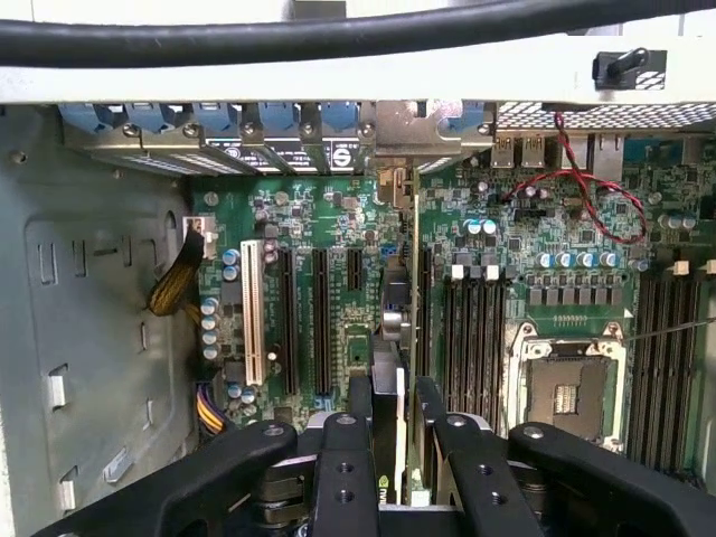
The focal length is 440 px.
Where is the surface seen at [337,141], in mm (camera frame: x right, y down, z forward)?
(-7, -47, 158)

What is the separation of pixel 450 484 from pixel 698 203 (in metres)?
0.280

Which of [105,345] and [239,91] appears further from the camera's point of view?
[105,345]

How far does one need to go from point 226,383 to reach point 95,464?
10.4 cm

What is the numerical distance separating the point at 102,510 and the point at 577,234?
27.4cm

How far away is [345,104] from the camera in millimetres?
138

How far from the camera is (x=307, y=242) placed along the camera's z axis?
26.7cm

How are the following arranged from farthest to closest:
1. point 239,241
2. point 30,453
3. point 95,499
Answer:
point 239,241 > point 95,499 > point 30,453

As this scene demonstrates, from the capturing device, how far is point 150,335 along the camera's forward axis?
8.69 inches

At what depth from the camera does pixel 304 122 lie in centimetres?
15.1

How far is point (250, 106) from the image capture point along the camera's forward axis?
149 mm

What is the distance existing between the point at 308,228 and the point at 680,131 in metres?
0.211

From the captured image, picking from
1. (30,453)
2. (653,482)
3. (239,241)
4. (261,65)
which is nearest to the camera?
(653,482)

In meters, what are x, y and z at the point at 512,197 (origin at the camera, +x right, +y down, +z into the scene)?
(0.093, -0.045, 0.261)

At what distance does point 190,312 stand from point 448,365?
0.528ft

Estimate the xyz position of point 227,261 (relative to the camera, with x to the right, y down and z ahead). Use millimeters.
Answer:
(-76, -7, 258)

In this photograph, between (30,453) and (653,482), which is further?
(30,453)

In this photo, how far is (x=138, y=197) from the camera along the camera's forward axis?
0.207m

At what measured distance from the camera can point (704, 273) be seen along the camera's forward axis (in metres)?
0.257

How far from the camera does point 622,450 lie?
28.9cm

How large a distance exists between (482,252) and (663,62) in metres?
0.162

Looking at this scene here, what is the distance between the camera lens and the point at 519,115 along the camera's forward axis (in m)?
0.196

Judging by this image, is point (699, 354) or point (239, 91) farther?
point (699, 354)
